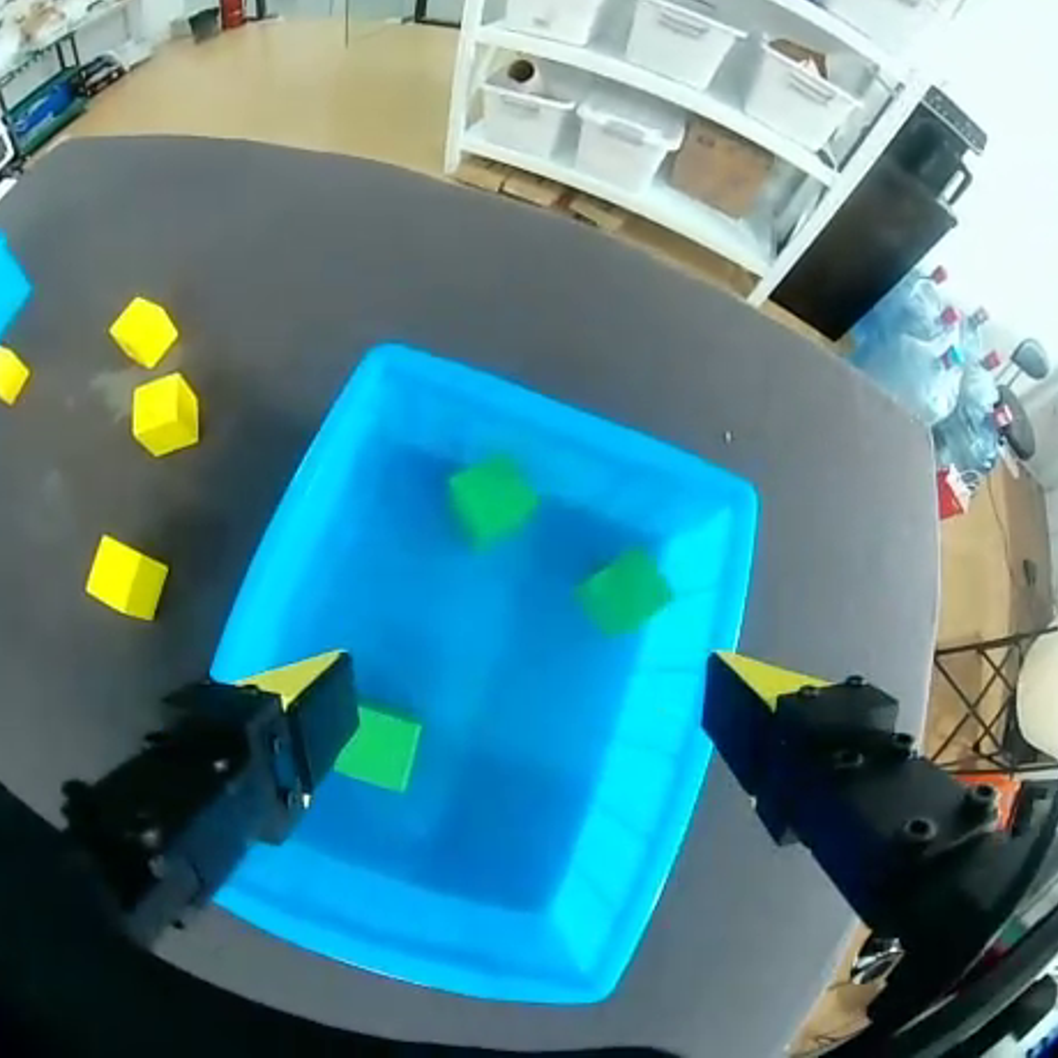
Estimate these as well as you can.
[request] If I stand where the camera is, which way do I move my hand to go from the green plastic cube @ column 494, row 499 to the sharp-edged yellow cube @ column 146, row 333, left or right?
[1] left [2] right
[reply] [1] left
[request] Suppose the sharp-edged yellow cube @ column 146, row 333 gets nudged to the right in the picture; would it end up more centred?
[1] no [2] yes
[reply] [2] yes
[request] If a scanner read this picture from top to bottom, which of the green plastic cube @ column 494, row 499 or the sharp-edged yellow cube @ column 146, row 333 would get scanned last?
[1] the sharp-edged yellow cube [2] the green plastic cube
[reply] [2] the green plastic cube
